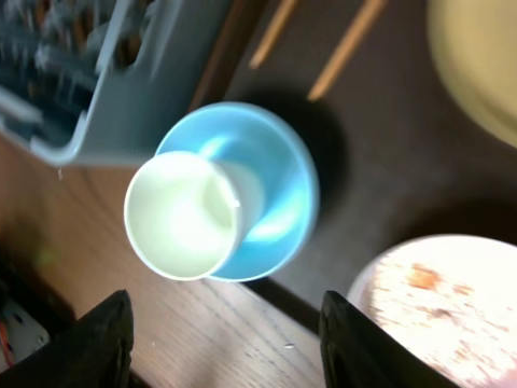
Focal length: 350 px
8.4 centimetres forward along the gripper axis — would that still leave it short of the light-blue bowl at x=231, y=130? yep
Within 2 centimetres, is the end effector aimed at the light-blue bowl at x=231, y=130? yep
